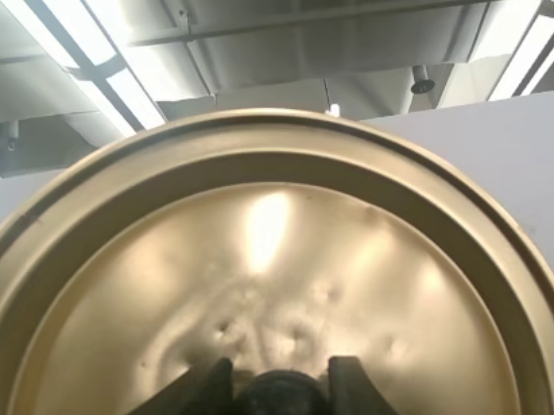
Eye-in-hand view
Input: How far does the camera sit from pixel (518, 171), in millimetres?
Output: 430 millimetres.
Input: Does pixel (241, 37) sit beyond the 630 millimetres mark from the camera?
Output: Yes
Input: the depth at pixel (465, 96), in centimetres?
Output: I'd say 175.9 centimetres.
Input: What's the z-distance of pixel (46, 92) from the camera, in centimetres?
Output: Close to 159.6 centimetres.
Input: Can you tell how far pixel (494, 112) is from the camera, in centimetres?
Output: 45.8 centimetres.
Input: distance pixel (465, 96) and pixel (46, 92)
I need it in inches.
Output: My estimate is 51.4 inches.
